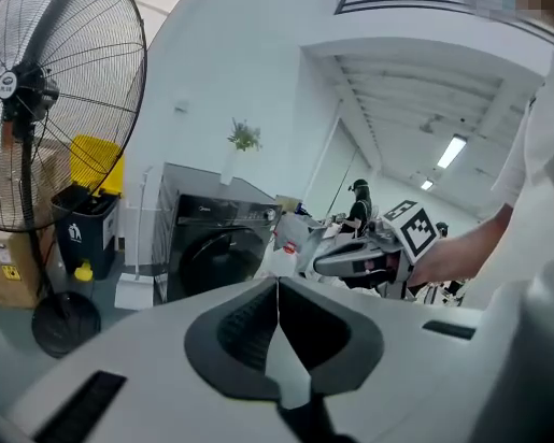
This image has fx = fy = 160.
Question: So how far away from us is point 310,266 in this picture? [m]
Answer: 2.6 m

Question: Estimate the distance between the camera and the washing machine at pixel 218,246. [m]
Answer: 0.8 m

Question: Out of point 299,229 and point 255,182, which one is the farther away?
Answer: point 299,229

Question: nearer the camera? point 214,251 or point 197,159
Answer: point 214,251

Question: What's the z-distance of point 307,156 from the camera? [m]
Answer: 2.1 m

Question: How far do you reckon the washing machine at pixel 218,246 is from point 255,182? [m]
Answer: 1.1 m

Question: What is the Euclidean distance between point 214,251 and point 369,242? [m]
Answer: 0.7 m

Question: Distance of point 369,242 from camera < 0.46 m? True or false?
Answer: true

